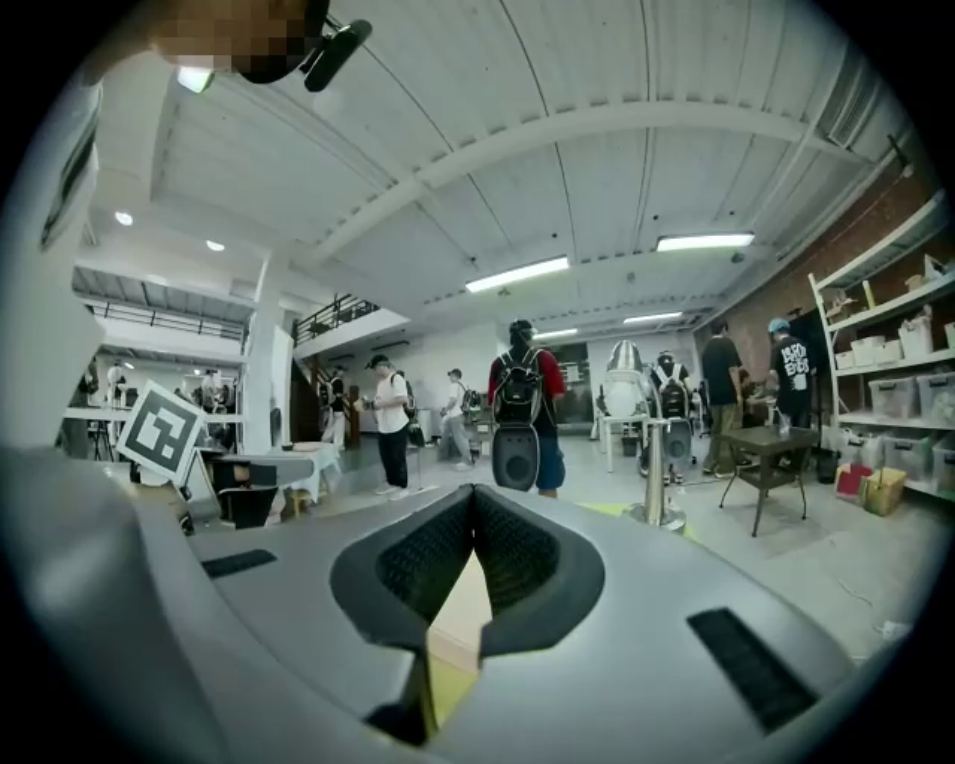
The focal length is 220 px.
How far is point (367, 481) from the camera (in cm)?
281.9
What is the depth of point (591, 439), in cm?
502.8
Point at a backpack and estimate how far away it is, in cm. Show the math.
Position in the image: (518, 399)
Opposite edges: (518, 363), (518, 423)
Apparent size = 423 − 363 = 60 px
Actual size ≈ 39.7 cm
Distance from the camera = focal length × actual size / apparent size = 220 × 39.7 / 60 = 145.6 cm
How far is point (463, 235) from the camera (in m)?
2.26
